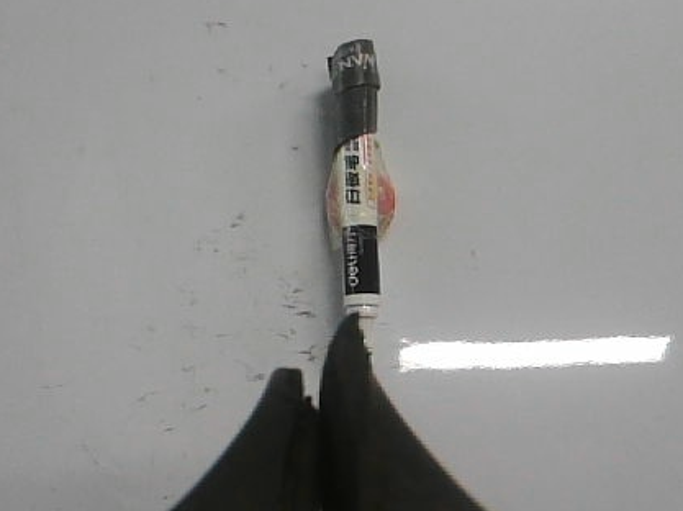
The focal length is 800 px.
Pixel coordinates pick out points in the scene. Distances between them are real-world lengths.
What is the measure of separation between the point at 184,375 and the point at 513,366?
0.446 feet

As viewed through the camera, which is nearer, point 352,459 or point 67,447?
point 352,459

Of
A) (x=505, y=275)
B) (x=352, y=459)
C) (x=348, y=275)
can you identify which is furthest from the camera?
(x=505, y=275)

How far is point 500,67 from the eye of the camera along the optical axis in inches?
14.03

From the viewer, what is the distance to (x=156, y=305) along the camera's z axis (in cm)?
33.8

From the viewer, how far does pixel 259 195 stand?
13.65 inches

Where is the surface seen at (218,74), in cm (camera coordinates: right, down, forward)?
(-5.5, -8.1, 35.7)

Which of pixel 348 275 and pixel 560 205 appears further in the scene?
pixel 560 205

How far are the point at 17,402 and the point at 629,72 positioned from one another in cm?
29.6

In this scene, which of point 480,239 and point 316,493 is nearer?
point 316,493

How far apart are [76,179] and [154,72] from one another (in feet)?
0.193

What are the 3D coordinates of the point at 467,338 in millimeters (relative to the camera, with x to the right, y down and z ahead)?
(52, 34, 335)

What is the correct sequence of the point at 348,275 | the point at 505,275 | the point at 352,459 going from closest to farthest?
the point at 352,459
the point at 348,275
the point at 505,275

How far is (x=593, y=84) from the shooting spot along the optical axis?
0.354 meters

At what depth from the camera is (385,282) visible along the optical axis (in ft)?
1.114

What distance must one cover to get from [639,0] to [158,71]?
8.53 inches

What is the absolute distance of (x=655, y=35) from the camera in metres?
0.358

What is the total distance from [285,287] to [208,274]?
33 mm

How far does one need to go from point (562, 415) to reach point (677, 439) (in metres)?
0.045

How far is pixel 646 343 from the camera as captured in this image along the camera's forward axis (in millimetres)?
334

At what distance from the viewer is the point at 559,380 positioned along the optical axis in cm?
33.1

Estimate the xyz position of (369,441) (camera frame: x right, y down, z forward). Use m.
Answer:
(0.003, 0.022, 0.097)

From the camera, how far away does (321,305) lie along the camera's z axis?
1.108 feet
